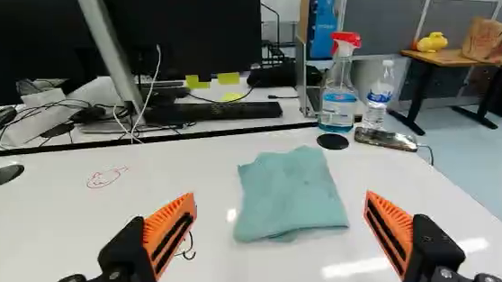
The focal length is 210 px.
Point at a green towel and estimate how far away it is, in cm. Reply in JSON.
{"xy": [291, 191], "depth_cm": 40.6}
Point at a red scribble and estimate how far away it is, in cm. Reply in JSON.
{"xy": [107, 178], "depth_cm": 48.2}
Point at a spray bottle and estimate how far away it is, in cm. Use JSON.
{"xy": [339, 88], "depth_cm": 59.2}
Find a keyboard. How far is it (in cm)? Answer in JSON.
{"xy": [217, 112], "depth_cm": 71.5}
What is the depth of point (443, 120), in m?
2.426
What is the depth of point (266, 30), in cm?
554.1
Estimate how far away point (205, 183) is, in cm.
46.7
